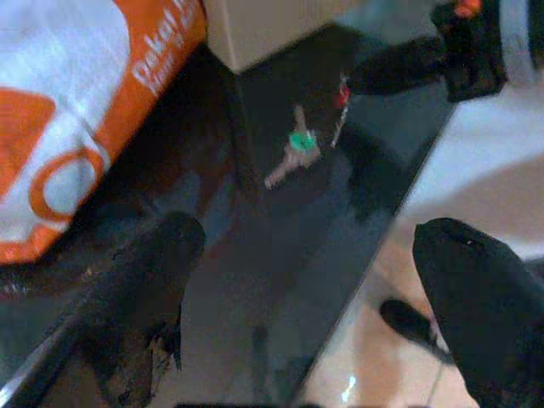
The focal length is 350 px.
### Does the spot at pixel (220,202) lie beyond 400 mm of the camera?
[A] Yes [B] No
[B]

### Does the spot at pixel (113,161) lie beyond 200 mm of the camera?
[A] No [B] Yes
[B]

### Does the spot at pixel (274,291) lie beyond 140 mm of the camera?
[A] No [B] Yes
[B]

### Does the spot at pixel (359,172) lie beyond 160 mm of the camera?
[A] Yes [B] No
[A]

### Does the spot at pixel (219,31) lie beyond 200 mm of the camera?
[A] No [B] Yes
[B]

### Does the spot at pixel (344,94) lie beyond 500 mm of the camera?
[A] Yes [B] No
[B]

